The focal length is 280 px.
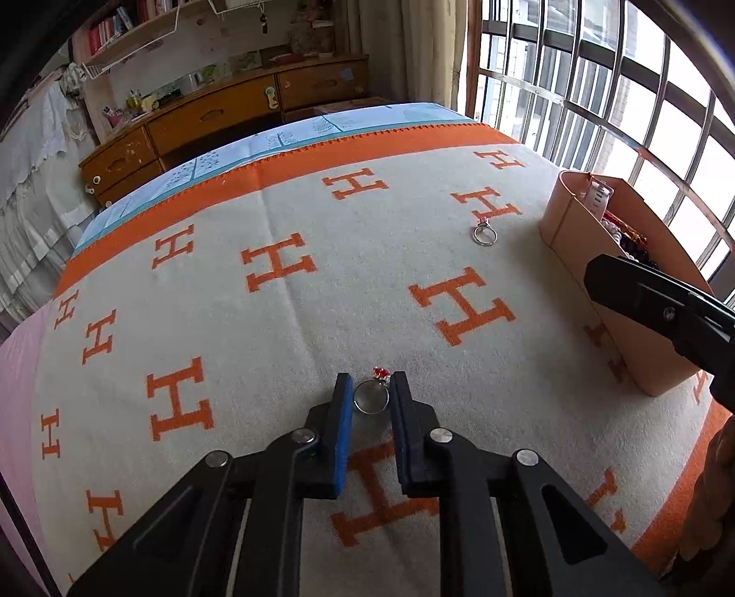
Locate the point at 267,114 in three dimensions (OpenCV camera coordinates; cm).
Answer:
(-35.5, -70.7, 79.0)

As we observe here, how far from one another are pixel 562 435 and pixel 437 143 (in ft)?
1.026

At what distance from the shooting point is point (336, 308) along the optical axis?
0.157 meters

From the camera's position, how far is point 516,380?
126 mm

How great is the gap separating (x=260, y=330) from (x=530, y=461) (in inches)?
5.59

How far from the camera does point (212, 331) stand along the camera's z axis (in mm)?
153

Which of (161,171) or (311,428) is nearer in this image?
(311,428)

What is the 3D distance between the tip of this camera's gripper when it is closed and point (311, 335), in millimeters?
40

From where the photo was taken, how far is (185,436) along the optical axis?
0.116m

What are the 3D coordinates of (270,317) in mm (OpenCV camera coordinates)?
(-55, 3, 156)

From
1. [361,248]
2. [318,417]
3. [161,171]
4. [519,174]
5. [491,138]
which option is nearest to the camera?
[318,417]

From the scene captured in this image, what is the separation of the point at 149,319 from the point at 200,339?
0.194 feet

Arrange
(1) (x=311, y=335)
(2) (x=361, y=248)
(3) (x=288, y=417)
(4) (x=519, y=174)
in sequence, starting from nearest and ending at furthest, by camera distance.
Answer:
1. (3) (x=288, y=417)
2. (1) (x=311, y=335)
3. (2) (x=361, y=248)
4. (4) (x=519, y=174)

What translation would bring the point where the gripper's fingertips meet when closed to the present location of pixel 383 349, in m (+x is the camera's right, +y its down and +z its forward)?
(0.009, -0.016, 0.011)

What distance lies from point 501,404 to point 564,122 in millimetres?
752

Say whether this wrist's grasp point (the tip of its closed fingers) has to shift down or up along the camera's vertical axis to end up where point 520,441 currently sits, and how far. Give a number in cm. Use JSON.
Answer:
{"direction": "down", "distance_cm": 2.6}

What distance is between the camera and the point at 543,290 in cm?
15.7

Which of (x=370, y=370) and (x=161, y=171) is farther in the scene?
(x=161, y=171)

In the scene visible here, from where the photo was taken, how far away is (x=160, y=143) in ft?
2.228

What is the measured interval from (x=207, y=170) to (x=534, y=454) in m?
0.415

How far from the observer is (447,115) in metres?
0.364

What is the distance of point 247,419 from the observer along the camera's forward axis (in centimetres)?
12.3

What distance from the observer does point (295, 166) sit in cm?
26.3

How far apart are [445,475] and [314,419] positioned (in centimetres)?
4.8

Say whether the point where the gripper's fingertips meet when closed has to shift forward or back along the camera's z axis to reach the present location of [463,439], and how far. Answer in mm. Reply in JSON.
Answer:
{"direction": "back", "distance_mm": 56}

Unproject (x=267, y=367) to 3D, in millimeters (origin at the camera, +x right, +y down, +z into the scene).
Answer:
(-51, 29, 139)

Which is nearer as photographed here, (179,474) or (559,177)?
(179,474)
